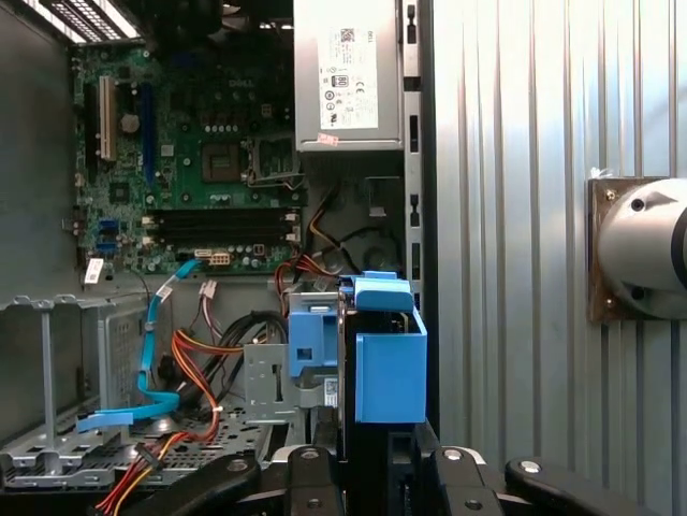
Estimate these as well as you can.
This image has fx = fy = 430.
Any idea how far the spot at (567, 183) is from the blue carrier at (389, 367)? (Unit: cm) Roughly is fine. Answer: ~44 cm
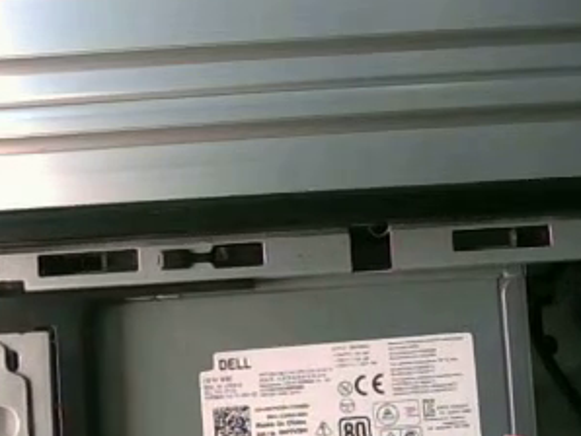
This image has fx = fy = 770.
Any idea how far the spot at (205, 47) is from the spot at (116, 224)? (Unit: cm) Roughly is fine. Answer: ~21 cm
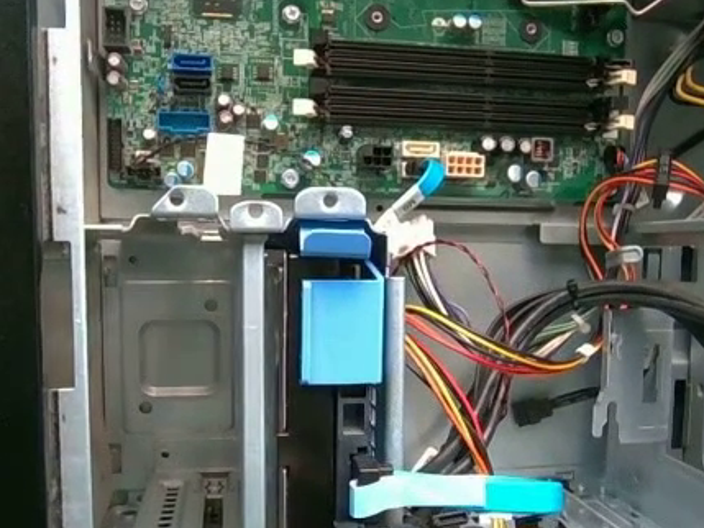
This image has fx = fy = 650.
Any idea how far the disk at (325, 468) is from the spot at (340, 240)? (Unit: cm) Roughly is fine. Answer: ~6 cm
